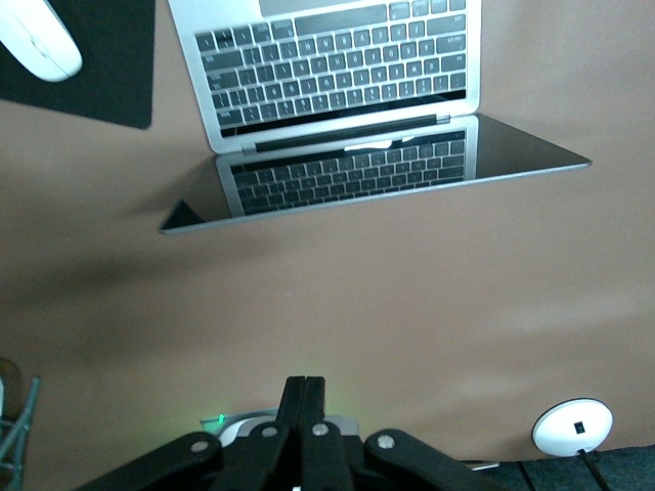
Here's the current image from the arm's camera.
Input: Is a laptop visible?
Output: yep
